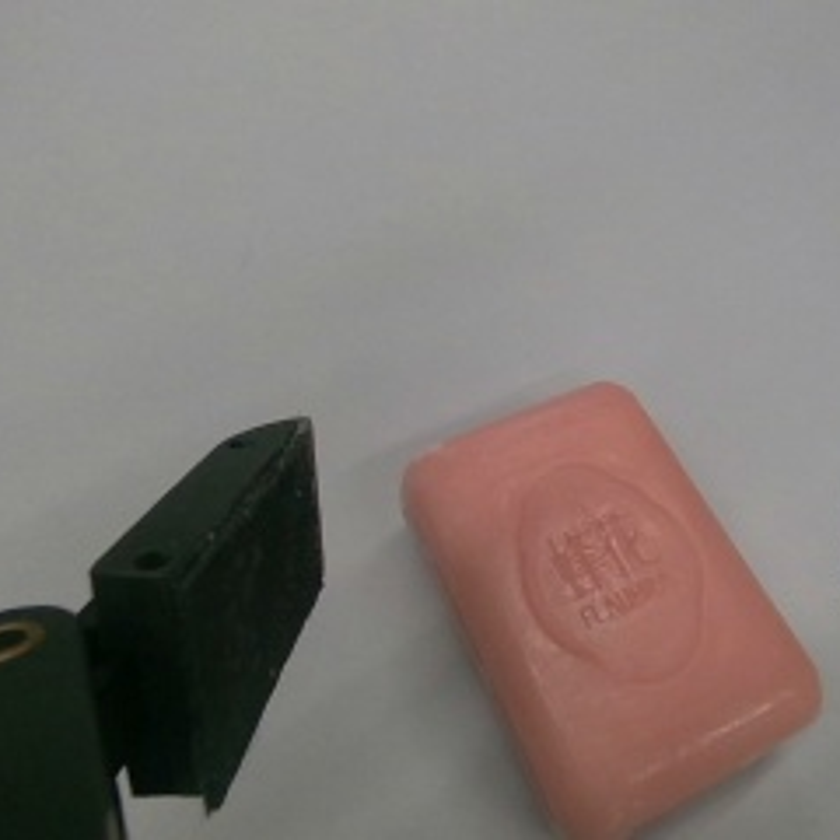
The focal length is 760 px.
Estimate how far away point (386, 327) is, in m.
0.196
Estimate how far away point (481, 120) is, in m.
0.240
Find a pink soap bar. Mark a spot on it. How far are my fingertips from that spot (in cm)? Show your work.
Where the fingertips would meet: at (572, 470), depth ≈ 11.4 cm
Pink soap bar: at (645, 663), depth ≈ 12.9 cm
Forward = object depth - fingertip depth = 12.9 - 11.4 = 1.5 cm
Right of the fingertips ≈ 1.4 cm
Down from the fingertips ≈ 3.4 cm
Straight-line distance = √(forward² + right² + down²) = √(1.5² + 1.4² + 3.4²) = 4.0 cm
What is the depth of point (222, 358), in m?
0.187
